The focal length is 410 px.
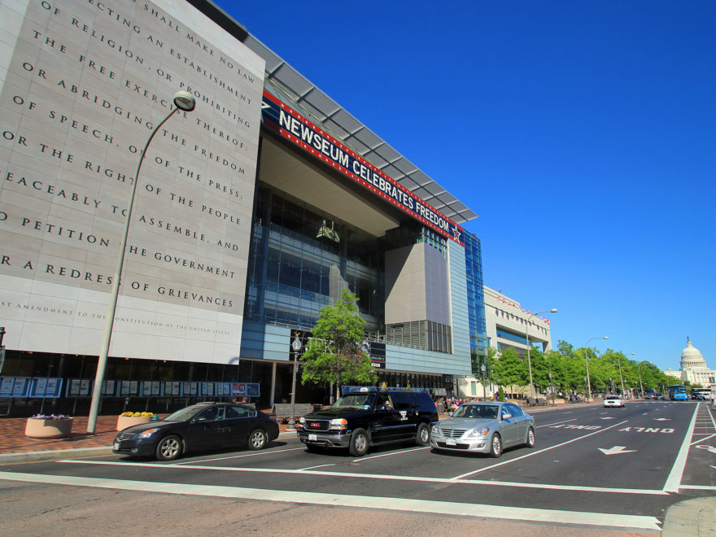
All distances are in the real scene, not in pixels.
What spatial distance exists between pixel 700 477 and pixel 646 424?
17.6 meters

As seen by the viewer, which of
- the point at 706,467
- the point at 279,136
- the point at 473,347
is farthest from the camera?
the point at 473,347

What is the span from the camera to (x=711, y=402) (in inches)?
2655

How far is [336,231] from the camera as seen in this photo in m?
47.6

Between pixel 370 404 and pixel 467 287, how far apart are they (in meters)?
46.7

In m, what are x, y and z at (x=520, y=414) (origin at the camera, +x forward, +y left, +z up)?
(14.00, -5.51, -4.97)

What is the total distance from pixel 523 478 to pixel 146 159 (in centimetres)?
2418

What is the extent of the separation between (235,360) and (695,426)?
86.9 ft

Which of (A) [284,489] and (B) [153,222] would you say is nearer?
(A) [284,489]

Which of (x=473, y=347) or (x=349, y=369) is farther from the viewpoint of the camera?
(x=473, y=347)

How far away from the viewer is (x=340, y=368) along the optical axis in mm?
26700

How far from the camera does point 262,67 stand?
3164cm

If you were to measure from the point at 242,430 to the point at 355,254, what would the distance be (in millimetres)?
38389

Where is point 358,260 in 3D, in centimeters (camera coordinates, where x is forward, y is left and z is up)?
(5023, -2, 94)

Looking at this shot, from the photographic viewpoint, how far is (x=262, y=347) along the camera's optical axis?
99.7ft

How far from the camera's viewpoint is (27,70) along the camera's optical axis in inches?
772

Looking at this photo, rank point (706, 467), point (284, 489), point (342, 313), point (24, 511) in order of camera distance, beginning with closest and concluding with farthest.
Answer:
point (24, 511)
point (284, 489)
point (706, 467)
point (342, 313)

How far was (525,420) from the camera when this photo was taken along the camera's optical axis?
546 inches

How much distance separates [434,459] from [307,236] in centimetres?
3361

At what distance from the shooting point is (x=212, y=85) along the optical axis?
91.0 ft

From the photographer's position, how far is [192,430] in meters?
11.5

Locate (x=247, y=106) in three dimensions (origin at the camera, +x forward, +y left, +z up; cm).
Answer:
(2984, 811, 1190)

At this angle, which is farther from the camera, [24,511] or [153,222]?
[153,222]
